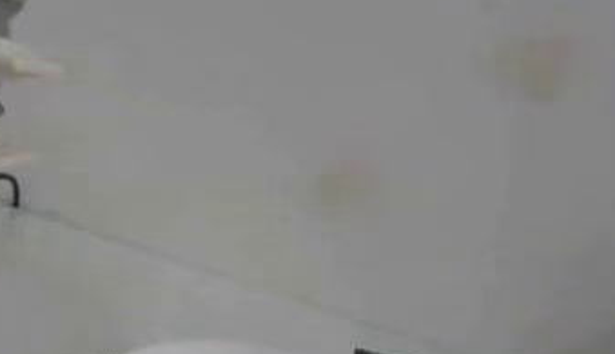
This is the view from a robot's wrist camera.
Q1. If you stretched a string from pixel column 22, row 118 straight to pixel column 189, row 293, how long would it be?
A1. 0.294 m

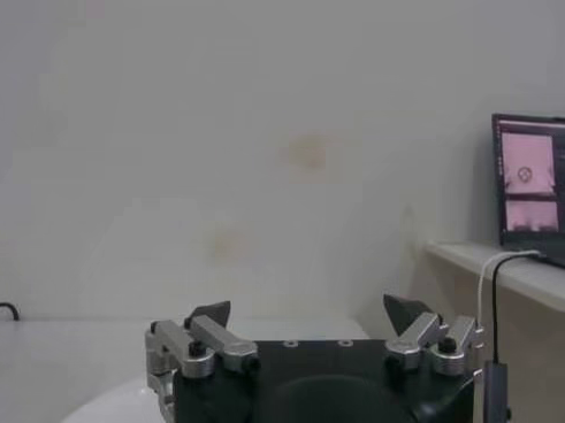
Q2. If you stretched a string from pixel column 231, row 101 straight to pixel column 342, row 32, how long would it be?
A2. 0.241 m

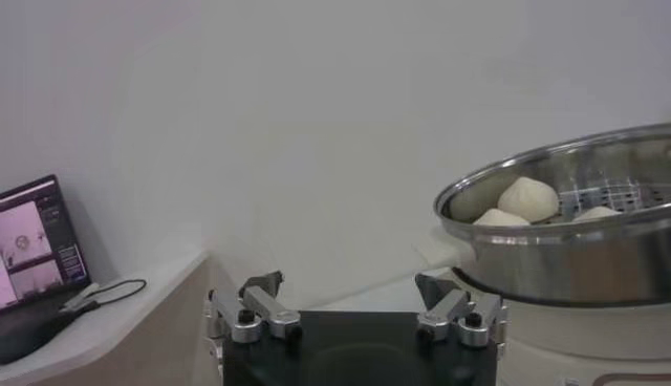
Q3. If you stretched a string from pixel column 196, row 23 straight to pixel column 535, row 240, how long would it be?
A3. 0.699 m

